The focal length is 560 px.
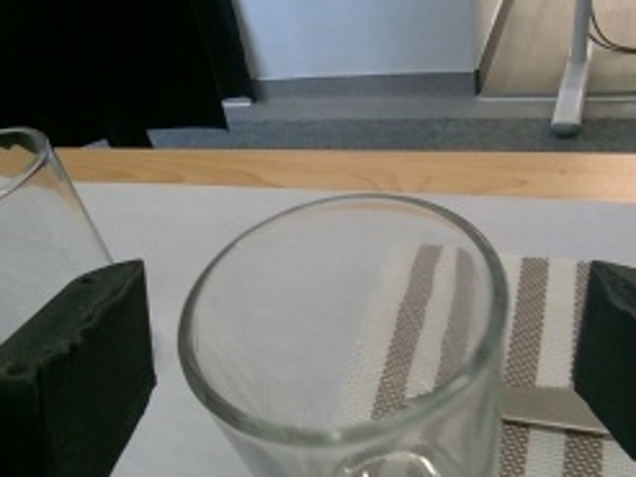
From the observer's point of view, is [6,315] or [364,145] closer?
[6,315]

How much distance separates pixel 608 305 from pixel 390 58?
68.56 inches

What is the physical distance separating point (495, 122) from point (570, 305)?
1424mm

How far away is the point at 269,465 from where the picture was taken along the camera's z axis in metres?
0.09

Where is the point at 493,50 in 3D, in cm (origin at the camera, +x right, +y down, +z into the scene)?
(57.2, -61.4, 185.5)

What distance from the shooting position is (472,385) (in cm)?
8.7

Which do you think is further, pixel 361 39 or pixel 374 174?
pixel 361 39

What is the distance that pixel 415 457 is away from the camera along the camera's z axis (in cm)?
9.1

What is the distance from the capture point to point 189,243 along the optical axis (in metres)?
0.32

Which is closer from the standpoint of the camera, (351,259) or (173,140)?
(351,259)

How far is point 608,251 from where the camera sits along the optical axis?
0.807 ft

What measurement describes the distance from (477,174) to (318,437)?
28.6cm

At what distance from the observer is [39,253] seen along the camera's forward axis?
19.2 centimetres

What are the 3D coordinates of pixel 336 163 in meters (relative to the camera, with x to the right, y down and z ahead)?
(0.012, -0.051, 0.387)

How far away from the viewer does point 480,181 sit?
1.108 ft

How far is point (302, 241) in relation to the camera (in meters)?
0.13

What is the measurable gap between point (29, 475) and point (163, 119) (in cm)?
150.9
